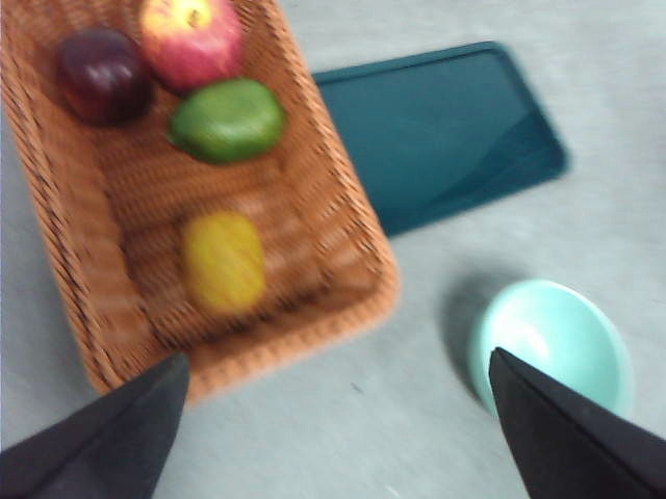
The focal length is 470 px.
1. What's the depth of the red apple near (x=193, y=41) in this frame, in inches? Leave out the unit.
12.6
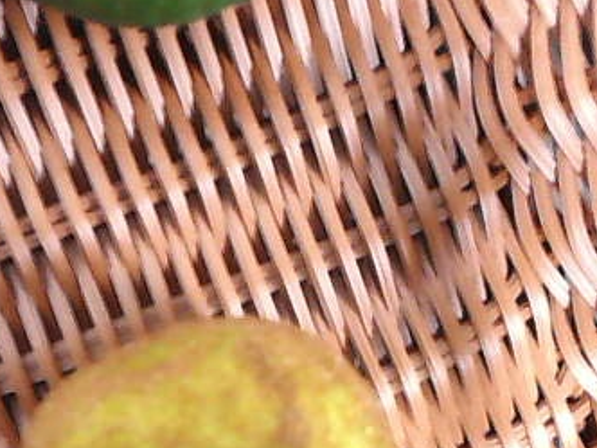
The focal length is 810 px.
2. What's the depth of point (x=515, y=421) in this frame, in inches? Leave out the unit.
5.9
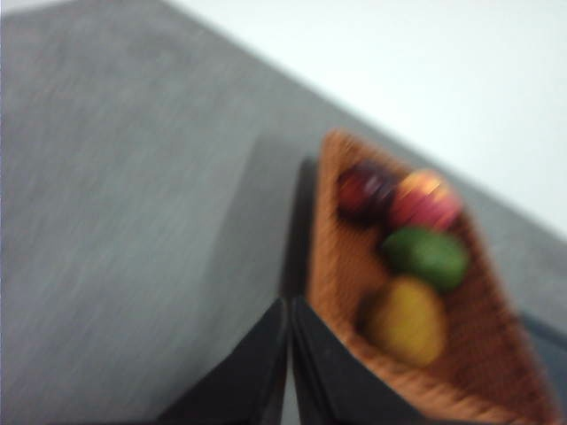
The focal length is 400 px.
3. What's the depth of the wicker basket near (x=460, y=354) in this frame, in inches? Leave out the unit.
13.5
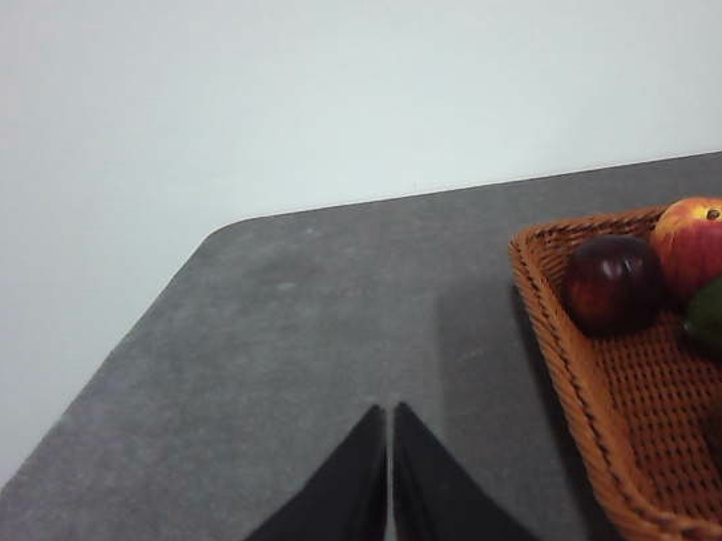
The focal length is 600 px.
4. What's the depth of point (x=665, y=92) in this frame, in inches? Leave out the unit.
26.6
